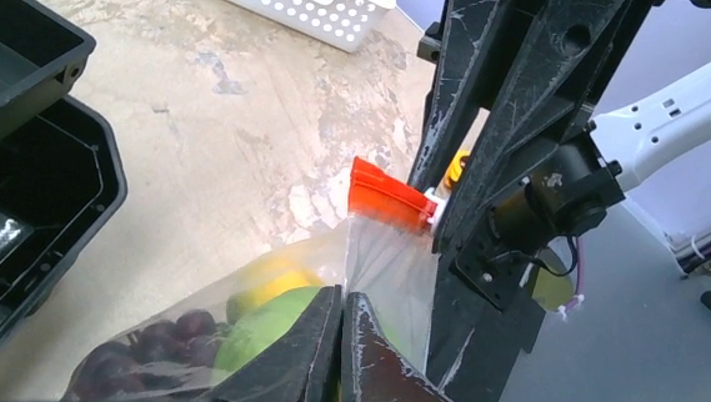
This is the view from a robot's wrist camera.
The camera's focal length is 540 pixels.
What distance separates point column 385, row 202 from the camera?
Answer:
0.159 m.
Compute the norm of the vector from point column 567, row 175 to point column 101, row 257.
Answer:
0.385 m.
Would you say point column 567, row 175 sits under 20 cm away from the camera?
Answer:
Nope.
